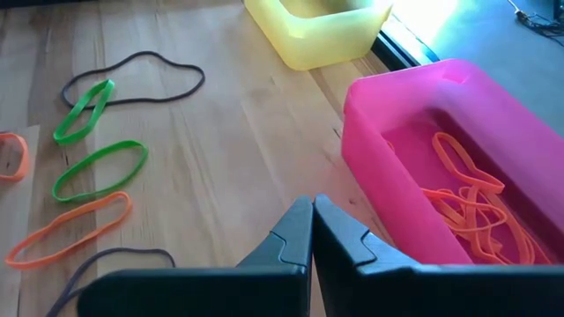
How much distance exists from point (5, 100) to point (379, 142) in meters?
0.34

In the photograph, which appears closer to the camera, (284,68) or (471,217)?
(471,217)

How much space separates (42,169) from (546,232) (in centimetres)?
39.8

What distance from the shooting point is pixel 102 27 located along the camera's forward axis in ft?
1.13

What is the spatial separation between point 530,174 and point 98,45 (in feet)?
1.45

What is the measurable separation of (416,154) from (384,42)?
152 mm

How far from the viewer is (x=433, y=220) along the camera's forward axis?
6.31 inches

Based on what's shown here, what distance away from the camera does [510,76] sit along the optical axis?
70.65 inches

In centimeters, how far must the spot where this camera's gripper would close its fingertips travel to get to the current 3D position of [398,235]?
12.5

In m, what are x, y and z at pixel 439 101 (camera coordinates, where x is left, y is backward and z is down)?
(-0.144, -0.272, -0.054)

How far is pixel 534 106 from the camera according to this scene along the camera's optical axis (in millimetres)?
1659

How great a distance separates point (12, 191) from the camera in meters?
0.21

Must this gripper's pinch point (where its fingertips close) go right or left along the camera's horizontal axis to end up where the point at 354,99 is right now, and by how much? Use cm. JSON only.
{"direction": "right", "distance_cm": 3.9}

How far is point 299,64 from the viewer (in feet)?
1.04

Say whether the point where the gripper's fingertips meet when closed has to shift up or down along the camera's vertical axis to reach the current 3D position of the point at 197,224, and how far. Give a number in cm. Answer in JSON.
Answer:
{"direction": "down", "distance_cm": 3.0}

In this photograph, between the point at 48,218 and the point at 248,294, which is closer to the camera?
the point at 248,294

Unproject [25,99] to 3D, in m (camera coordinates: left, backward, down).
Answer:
(0.248, -0.269, -0.057)

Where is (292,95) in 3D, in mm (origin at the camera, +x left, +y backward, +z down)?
(-5, -300, -66)

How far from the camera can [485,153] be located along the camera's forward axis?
0.825ft

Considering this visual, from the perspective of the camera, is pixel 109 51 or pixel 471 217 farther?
pixel 109 51

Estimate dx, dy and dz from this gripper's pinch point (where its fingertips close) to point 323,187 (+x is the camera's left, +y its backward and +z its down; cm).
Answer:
(-1.9, -13.0, 0.5)

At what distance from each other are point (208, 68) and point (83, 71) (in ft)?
0.42

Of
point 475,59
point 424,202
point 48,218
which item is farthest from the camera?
point 475,59

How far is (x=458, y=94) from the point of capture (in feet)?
0.85

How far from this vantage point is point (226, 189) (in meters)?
0.23

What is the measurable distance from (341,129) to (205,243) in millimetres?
159

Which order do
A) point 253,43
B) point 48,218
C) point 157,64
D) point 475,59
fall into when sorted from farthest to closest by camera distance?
point 475,59, point 253,43, point 157,64, point 48,218
